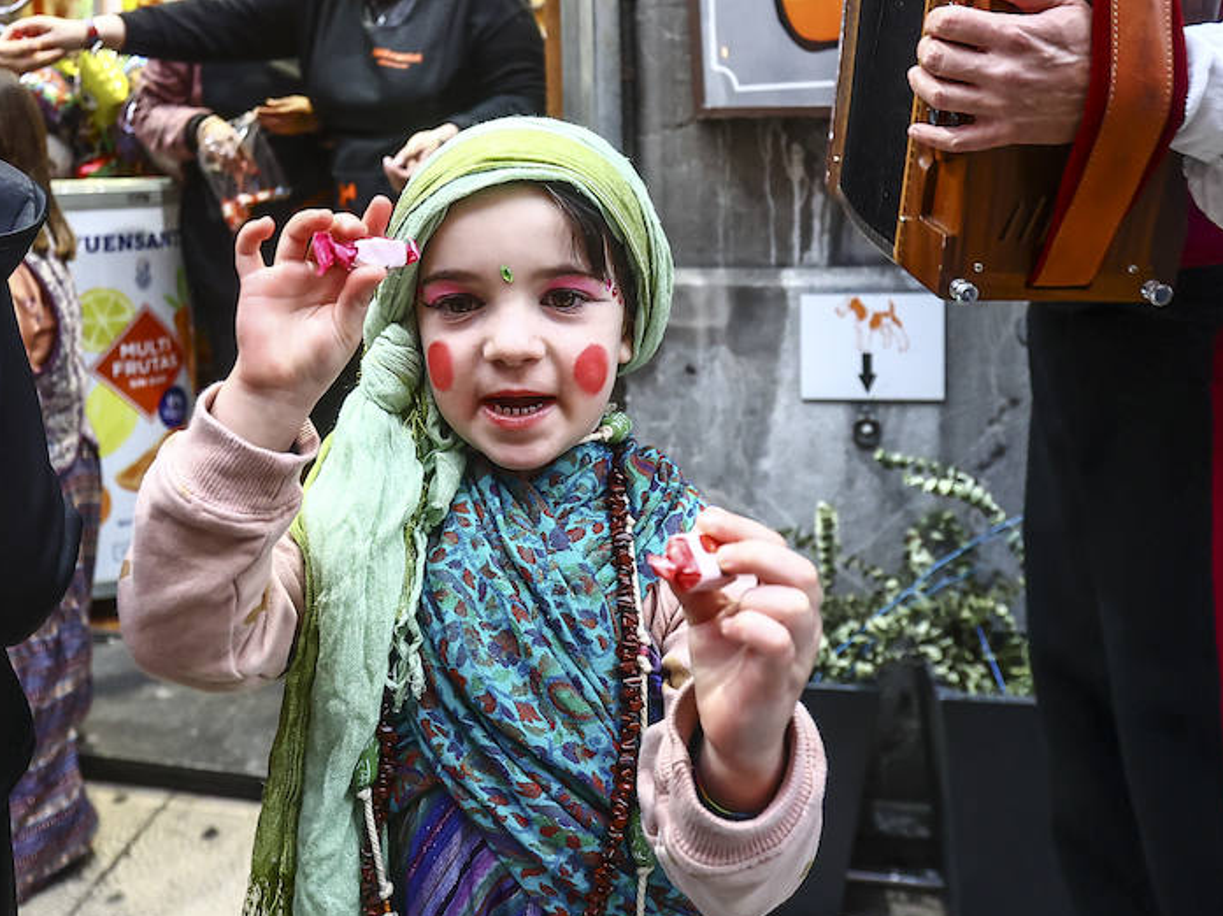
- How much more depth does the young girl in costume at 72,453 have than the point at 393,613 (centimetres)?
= 97.1
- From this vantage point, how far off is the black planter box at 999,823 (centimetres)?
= 173.7
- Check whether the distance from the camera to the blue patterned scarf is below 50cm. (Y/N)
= N
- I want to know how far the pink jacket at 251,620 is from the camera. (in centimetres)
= 96.8
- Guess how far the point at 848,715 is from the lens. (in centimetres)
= 175.6
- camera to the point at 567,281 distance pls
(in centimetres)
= 104.5
